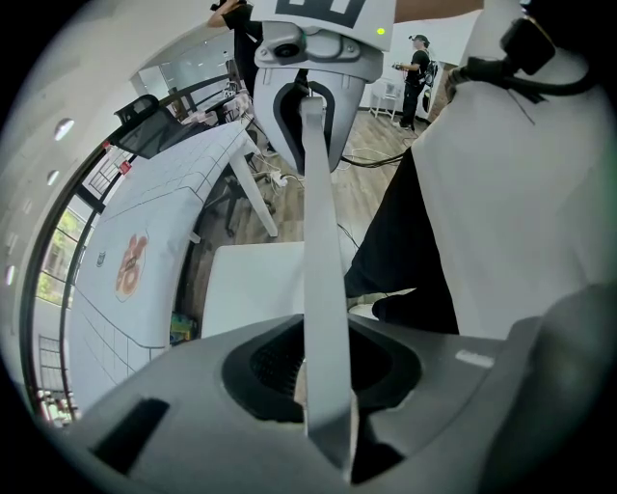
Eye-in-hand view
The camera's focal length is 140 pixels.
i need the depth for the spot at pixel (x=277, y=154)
Estimated at 1.516 m.
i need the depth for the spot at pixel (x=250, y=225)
Estimated at 1.112 m.
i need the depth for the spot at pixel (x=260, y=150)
Estimated at 1.619 m.
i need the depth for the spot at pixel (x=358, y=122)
Estimated at 1.956 m.
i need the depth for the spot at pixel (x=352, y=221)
Estimated at 1.082 m.
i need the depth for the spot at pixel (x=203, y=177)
Estimated at 0.278 m.
